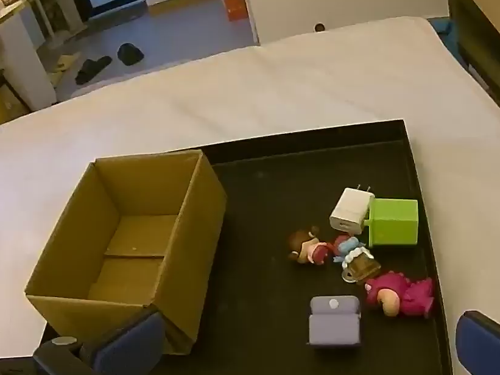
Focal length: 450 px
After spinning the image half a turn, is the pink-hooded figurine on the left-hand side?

yes

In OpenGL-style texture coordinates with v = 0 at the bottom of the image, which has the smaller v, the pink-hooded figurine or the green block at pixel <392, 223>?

the pink-hooded figurine

